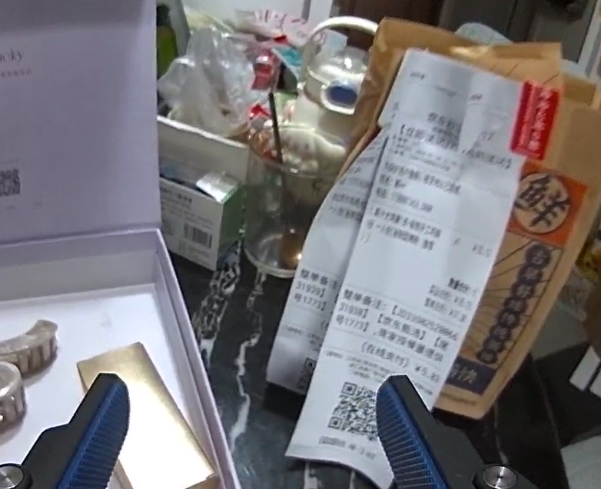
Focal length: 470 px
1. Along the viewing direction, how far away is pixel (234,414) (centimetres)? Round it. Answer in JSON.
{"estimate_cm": 29}
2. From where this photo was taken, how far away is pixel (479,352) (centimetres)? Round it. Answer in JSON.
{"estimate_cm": 29}
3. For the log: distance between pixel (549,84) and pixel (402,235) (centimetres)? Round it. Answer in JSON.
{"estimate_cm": 11}
